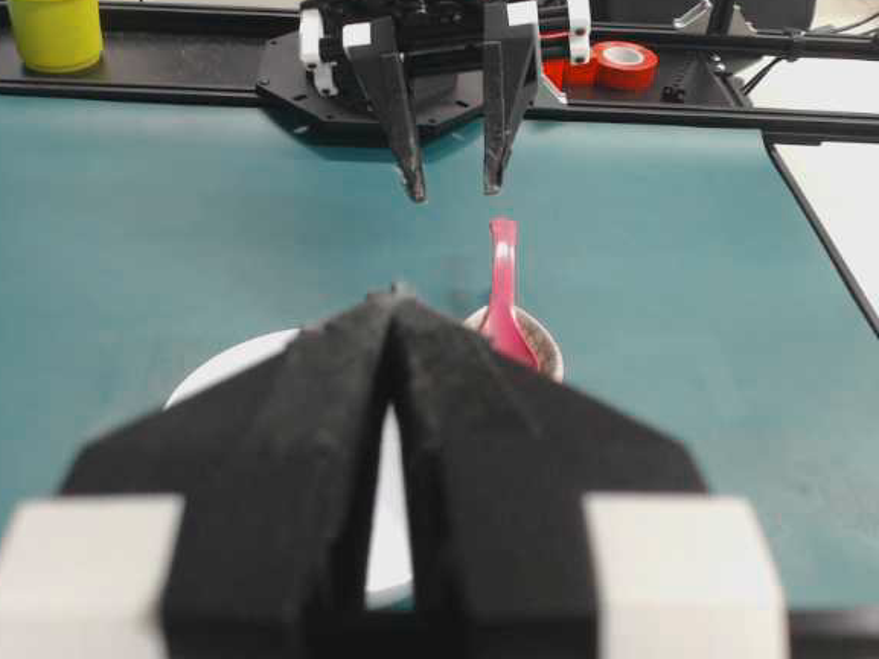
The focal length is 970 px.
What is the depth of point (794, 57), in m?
0.917
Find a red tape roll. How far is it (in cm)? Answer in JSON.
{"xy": [626, 64], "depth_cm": 80.9}
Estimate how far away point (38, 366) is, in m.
0.514
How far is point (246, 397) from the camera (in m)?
0.082
